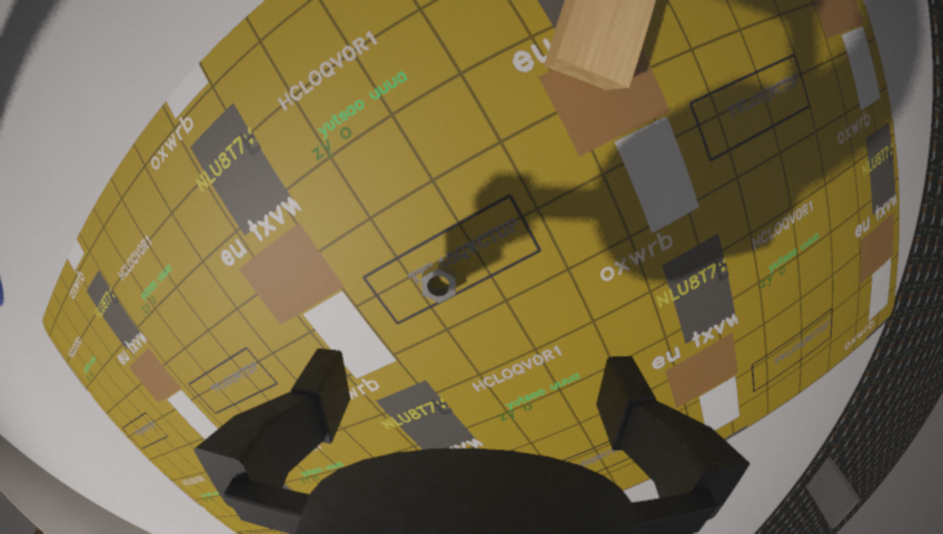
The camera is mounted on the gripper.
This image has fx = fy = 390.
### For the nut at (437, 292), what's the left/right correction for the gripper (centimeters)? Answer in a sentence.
Seen from the wrist camera, the nut at (437, 292) is offset from the fingertips by 1.5 centimeters to the left.

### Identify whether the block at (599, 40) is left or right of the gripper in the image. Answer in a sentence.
The block at (599, 40) lies to the gripper's right.

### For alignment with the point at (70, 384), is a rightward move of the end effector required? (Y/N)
N.

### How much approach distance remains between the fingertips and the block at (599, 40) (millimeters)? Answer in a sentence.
To be level with the block at (599, 40), the gripper must still advance 28 millimeters.

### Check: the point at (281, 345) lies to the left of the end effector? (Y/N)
Y.

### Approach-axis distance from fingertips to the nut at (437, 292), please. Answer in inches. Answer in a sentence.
Along where the gripper points, the separation between its tips and the nut at (437, 292) is 2.0 inches.

